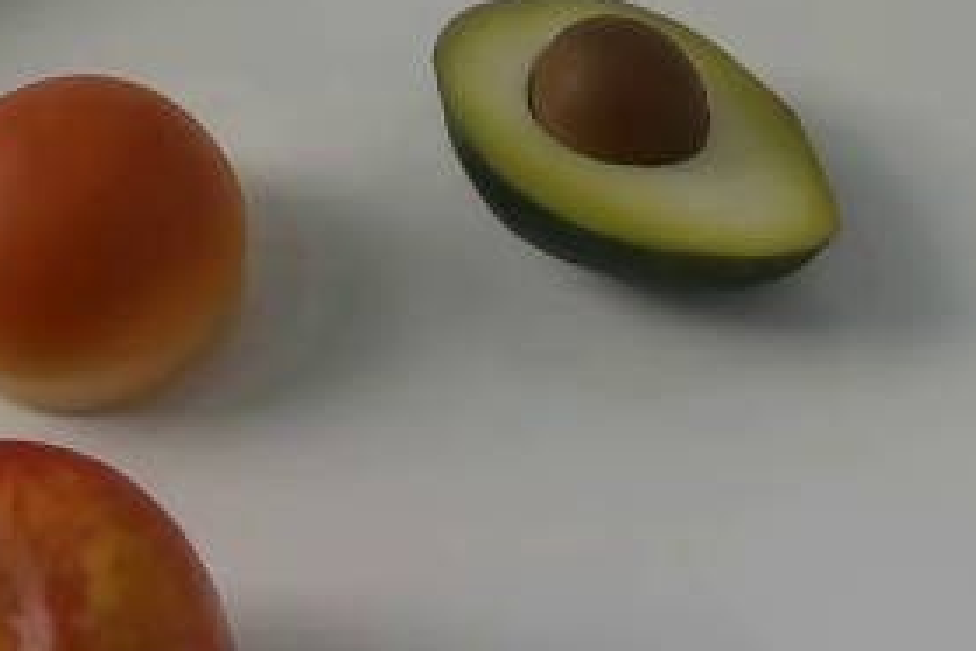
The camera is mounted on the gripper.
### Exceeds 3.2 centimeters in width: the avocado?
Yes

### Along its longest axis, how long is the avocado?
8.4 centimeters

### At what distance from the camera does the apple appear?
32.3 centimeters

